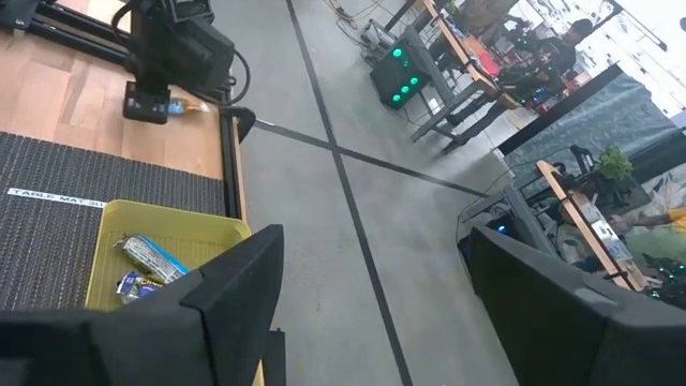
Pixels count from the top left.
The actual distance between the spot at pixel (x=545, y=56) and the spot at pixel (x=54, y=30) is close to 396 cm.
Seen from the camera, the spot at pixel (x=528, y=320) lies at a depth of 8 cm.
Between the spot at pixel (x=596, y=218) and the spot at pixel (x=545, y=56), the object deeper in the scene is the spot at pixel (x=545, y=56).
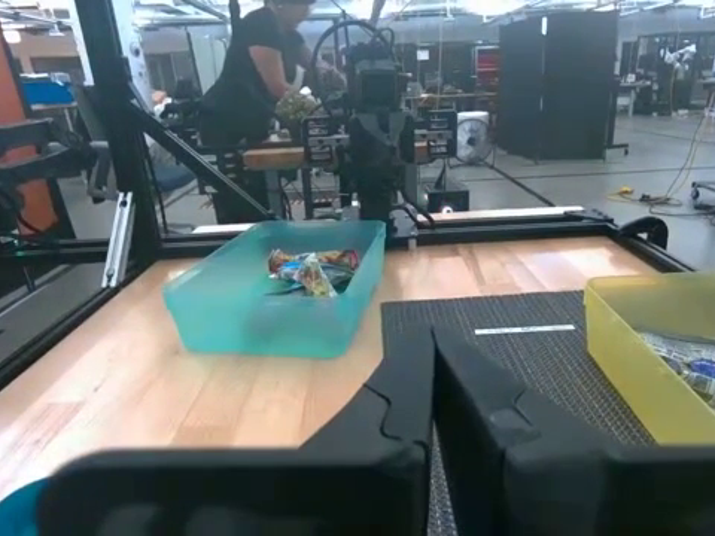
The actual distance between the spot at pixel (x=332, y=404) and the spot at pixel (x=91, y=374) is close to 25 cm.
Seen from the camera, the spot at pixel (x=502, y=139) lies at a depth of 569 cm.
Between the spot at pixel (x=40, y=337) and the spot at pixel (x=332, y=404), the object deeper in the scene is the spot at pixel (x=40, y=337).
